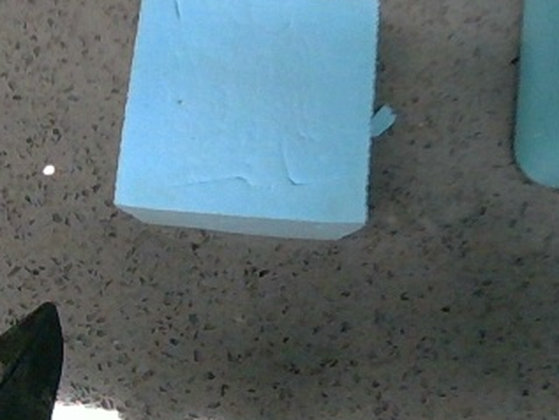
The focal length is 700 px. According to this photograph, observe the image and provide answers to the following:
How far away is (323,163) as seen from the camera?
0.539ft

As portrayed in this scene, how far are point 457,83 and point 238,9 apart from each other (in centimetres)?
8.8

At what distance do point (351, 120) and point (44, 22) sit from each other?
118 millimetres

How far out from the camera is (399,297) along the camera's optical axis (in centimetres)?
21.7

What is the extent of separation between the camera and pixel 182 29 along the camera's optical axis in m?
0.17

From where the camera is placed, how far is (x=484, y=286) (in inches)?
8.58

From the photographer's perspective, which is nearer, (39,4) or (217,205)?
(217,205)

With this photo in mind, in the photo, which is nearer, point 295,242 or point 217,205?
point 217,205

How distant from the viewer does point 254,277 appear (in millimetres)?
217

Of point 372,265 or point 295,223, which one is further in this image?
point 372,265

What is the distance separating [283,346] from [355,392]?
0.084 ft

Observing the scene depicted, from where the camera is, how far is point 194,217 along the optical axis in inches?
6.84

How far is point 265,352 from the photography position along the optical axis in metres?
0.21

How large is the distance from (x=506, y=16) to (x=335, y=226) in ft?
0.36

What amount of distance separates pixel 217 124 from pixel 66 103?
3.12 inches

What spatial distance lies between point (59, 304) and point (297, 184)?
94 millimetres

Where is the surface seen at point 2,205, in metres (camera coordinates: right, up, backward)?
(-0.086, 0.001, -0.218)

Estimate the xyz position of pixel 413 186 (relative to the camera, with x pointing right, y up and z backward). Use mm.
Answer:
(42, 8, -221)

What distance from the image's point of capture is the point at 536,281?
0.716 ft

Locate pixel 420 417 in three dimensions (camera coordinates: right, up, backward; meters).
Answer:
(0.042, -0.062, -0.214)

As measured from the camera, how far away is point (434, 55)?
0.744ft
